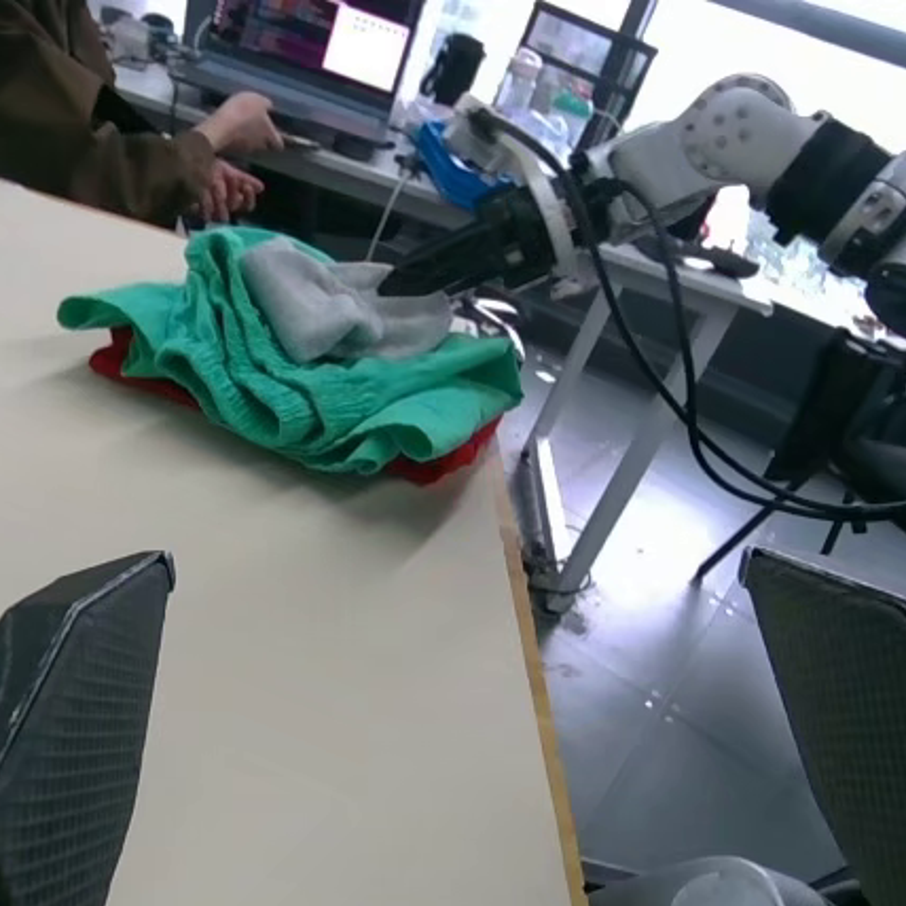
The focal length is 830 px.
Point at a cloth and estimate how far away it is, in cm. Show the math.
Pixel: (322, 307)
Endpoints: (248, 288), (442, 341)
Size in pixels = sqrt((442 - 248)**2 + (341 - 288)**2) = 201 px
Physical size ~ 11.9 cm
Depth = focal length * physical size / size in pixels = 830 * 11.9 / 201 = 49.1 cm
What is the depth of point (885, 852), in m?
0.07
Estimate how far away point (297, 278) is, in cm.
47.9
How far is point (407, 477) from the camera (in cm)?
46.4
